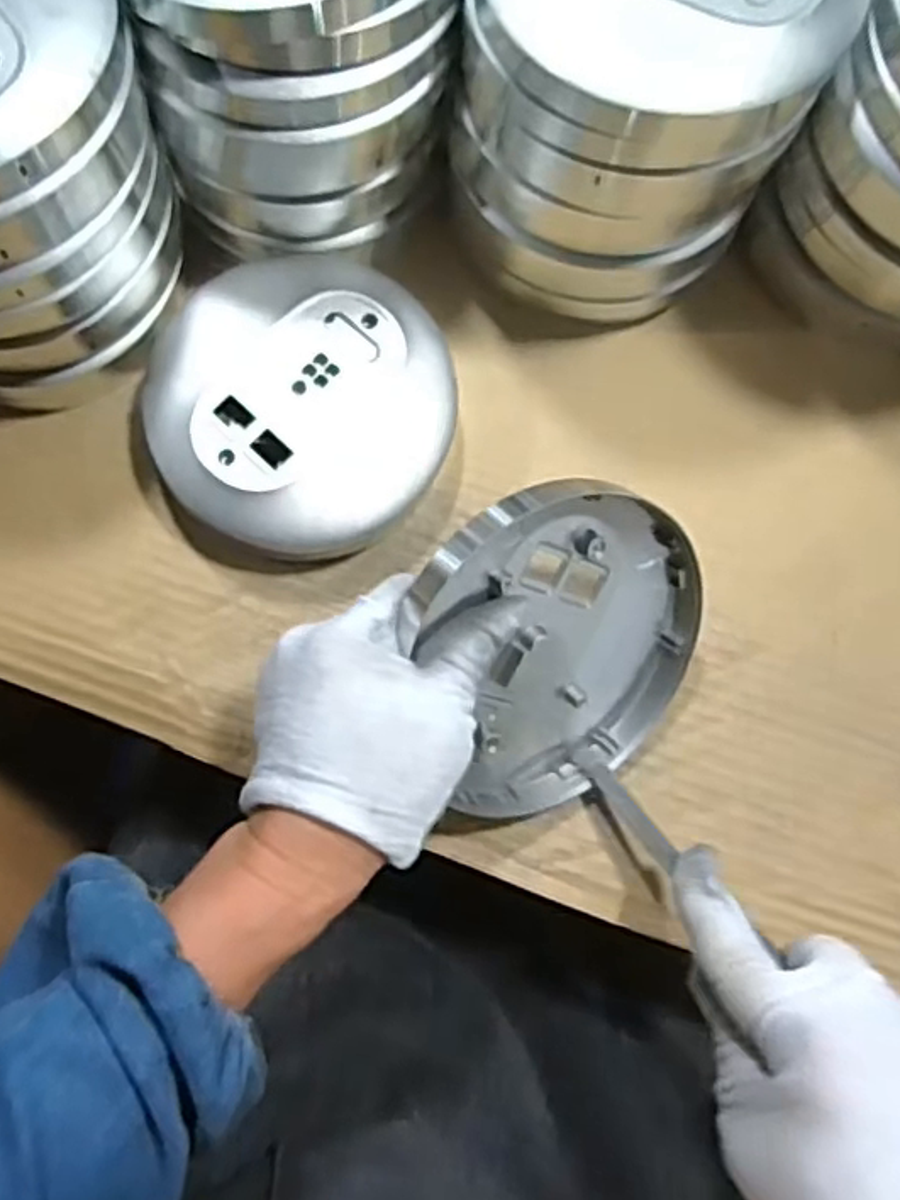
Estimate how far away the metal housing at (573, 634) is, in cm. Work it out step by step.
Endpoints: (554, 482), (554, 810)
Real span ≈ 12.9 cm
Span in the image = 810 - 482 = 328 px
Focal length ≈ 950 px
Depth = focal length · real span / span in the image = 950 · 12.9 / 328 = 37.4 cm
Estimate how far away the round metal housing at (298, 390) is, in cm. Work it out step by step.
Endpoints: (138, 407), (458, 407)
Real span ≈ 14.5 cm
Span in the image = 458 - 138 = 320 px
Depth = focal length · real span / span in the image = 950 · 14.5 / 320 = 43.0 cm
